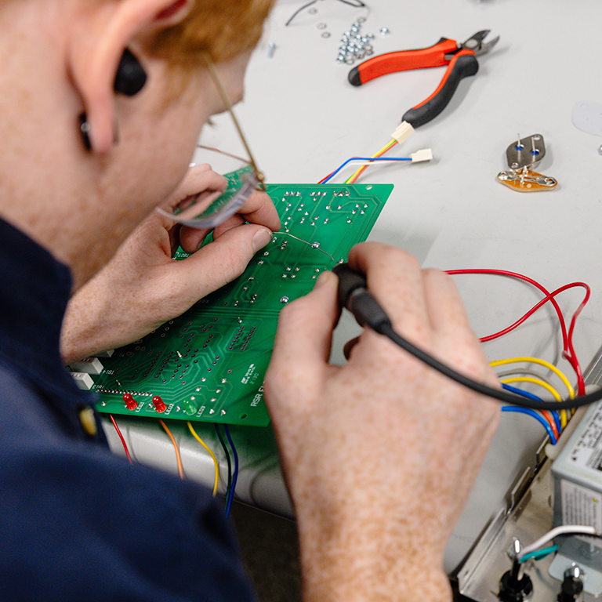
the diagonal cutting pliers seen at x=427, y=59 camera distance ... 68 cm.
